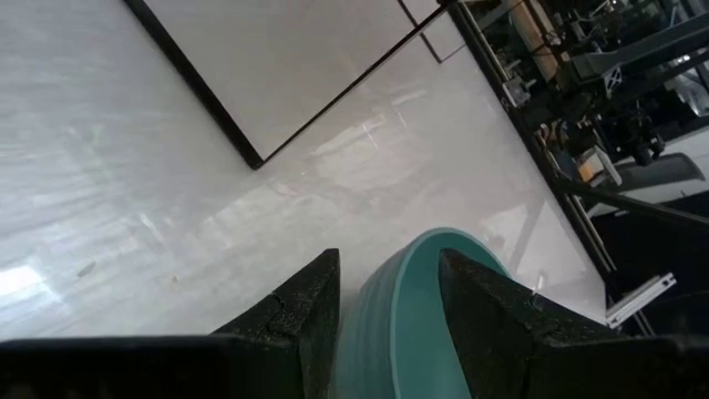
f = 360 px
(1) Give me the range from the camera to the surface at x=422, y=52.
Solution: 48.6 centimeters
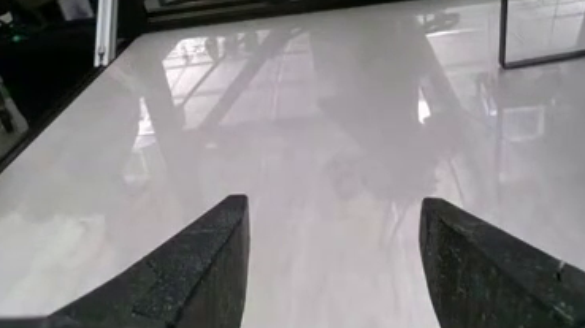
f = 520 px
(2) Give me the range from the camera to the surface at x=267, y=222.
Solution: 34.7 centimeters
